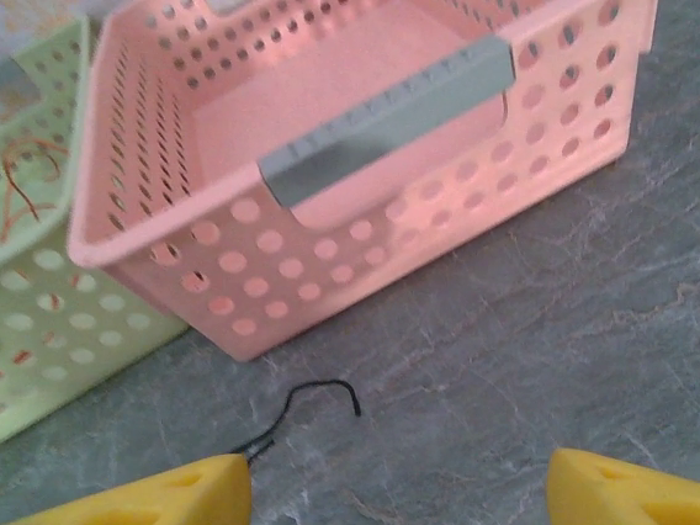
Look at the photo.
Question: In which direction and by how much should the end effector translate sideways to align with the pink basket located at (366, 210) (cm)? Leave out the unit. Positive means right.
Answer: -1.0

Question: Quick check: fingertips to the pink basket located at (366, 210), along the approach axis, how far (cm)? Leave out the unit.
Answer: 9.4

